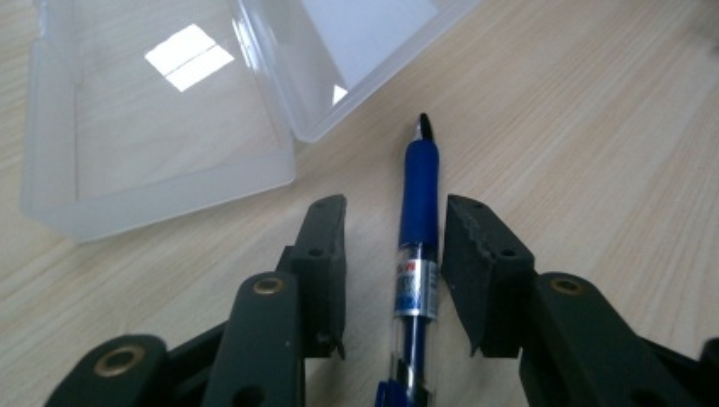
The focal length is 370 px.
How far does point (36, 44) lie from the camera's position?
0.466 feet

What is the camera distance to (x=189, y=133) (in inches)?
5.26

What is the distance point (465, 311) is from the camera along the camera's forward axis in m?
0.082

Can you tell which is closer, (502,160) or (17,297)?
(17,297)

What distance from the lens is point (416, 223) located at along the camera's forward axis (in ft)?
0.318

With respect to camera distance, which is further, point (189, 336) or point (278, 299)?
point (189, 336)

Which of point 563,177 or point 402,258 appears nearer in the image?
point 402,258

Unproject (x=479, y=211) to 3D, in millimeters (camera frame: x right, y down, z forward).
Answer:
(28, 2, 88)

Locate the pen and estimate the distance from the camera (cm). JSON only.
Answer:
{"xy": [418, 229], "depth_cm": 9.6}

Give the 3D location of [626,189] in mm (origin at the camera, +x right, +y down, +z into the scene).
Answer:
(98, -5, 134)

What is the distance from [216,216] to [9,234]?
2.37 inches

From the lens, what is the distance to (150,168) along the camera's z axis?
12.5 centimetres

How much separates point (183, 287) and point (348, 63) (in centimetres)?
8.1

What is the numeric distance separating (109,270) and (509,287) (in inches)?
4.24

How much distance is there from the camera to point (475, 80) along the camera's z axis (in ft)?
0.521

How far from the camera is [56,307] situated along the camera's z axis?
0.329 ft

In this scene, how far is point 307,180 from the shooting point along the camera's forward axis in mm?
127

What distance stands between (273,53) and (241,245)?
0.071m
